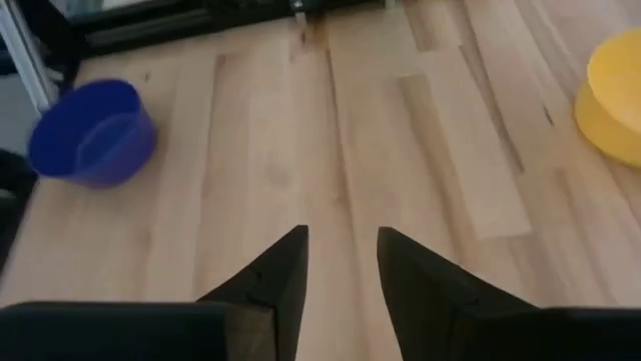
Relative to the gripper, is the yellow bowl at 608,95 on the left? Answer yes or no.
no
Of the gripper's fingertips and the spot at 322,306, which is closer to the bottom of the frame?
The spot at 322,306 is nearer the bottom of the frame than the gripper's fingertips.
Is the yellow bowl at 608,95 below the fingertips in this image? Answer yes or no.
No.
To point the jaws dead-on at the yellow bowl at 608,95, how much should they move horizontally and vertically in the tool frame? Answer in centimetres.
Move 21.5 centimetres to the right and 3.0 centimetres up.
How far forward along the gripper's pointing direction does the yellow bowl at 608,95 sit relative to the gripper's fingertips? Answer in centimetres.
Something like 16.4 centimetres.
